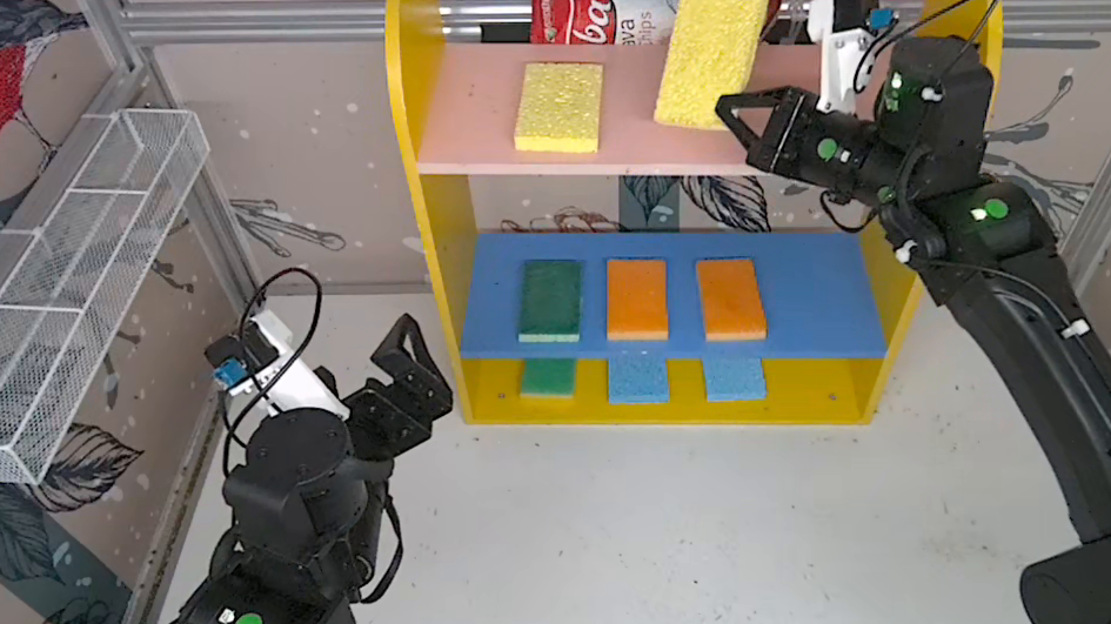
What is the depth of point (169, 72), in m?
1.005
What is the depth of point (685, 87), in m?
0.741
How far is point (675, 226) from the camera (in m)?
1.215
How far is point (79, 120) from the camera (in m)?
0.897
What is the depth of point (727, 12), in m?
0.728
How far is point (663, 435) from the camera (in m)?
1.073
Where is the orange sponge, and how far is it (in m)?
(733, 303), 0.992 m
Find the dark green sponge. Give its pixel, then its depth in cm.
(549, 295), 100.6 cm
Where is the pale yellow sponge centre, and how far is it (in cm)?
(637, 287), 101.8 cm
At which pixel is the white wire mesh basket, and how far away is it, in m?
(94, 247), 0.844 m
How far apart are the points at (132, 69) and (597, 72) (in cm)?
54.8
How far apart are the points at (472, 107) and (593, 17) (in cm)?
16.2
